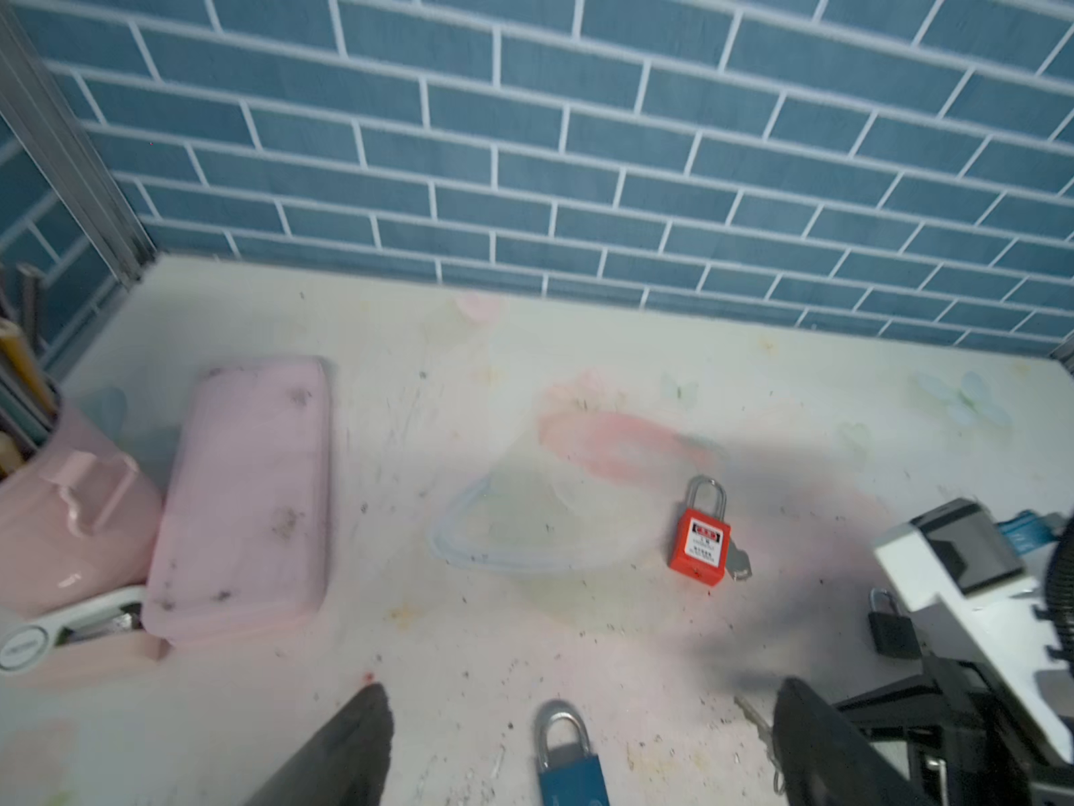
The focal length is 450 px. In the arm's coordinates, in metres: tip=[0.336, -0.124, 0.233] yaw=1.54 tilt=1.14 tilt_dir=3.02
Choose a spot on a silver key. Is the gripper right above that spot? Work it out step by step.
Silver key: pixel (746, 706)
Where the gripper would land: (498, 783)
Offset right in the picture ≈ 0.166 m
Offset up in the picture ≈ 0.040 m
Picture right, in the arm's axes = (cos(yaw), sin(yaw)) = (cos(1.54), sin(1.54)) = (0.031, 1.000)
Picture up, in the arm's axes = (-sin(yaw), cos(yaw)) = (-1.000, 0.031)
Move = offset right × picture right + offset up × picture up = 0.166 × (0.031, 1.000) + 0.040 × (-1.000, 0.031) = (-0.035, 0.167) m
Target = tip + move = (0.336, -0.124) + (-0.035, 0.167) = (0.301, 0.043) m
Distance to move = √((-0.035)² + 0.167²) = 0.171 m
Lined up (within 0.02 m)? 0.171 ≥ 0.02, so no
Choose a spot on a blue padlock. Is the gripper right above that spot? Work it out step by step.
Blue padlock: pixel (580, 779)
Where the gripper would land: (498, 783)
Offset right in the picture ≈ 0.046 m
Offset up in the picture ≈ 0.000 m
Picture right, in the arm's axes = (cos(yaw), sin(yaw)) = (cos(1.54), sin(1.54)) = (0.031, 1.000)
Picture up, in the arm's axes = (-sin(yaw), cos(yaw)) = (-1.000, 0.031)
Move = offset right × picture right + offset up × picture up = 0.046 × (0.031, 1.000) + 0.000 × (-1.000, 0.031) = (0.001, 0.046) m
Target = tip + move = (0.336, -0.124) + (0.001, 0.046) = (0.337, -0.078) m
Distance to move = √(0.001² + 0.046²) = 0.046 m
Lined up (within 0.02 m)? 0.046 ≥ 0.02, so no
